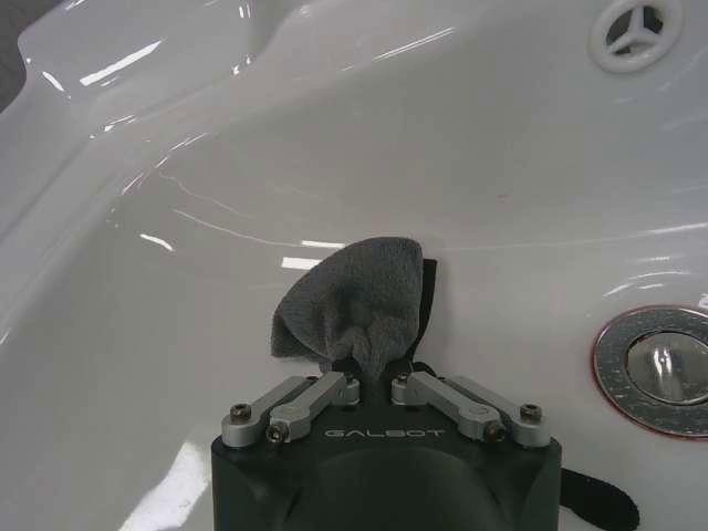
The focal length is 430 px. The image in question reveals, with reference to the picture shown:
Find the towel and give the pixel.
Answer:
(360,304)

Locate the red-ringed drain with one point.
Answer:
[655,371]

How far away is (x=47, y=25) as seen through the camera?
13.02 inches
